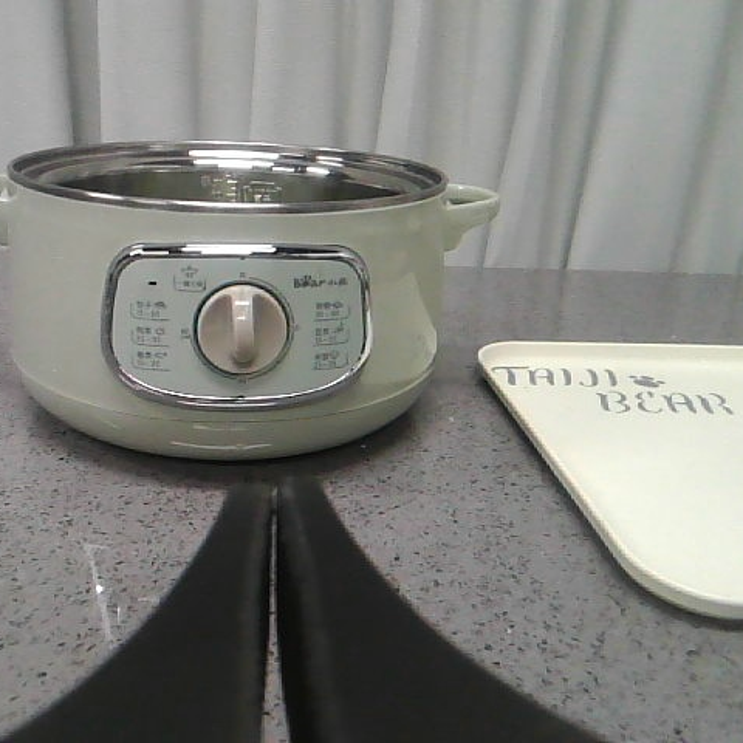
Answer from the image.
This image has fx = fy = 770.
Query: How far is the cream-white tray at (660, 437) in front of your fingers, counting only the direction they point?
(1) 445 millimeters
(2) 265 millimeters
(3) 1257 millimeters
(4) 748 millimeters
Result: (2)
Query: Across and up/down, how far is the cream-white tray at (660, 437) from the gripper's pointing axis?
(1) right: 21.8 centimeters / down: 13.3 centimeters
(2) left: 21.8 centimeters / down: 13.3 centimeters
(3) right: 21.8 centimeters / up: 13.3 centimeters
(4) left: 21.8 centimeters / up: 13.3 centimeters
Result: (1)
